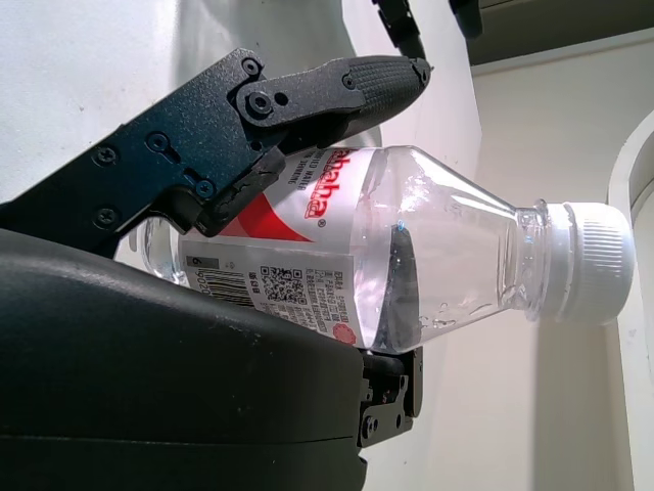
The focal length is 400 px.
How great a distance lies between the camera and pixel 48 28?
0.145 meters

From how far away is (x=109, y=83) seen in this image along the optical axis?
0.165 meters

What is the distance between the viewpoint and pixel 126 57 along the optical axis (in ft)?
0.563

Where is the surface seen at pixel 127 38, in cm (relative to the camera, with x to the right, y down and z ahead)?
(-9.0, -9.0, 17.1)

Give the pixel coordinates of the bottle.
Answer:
[429, 256]

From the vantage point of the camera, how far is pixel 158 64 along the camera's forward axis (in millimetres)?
186

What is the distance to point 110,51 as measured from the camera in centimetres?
16.5

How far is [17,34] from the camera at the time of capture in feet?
0.449

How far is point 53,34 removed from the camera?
0.146 meters

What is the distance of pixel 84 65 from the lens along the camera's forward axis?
15.6cm

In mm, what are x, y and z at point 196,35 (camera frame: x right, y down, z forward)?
(-71, -108, 205)
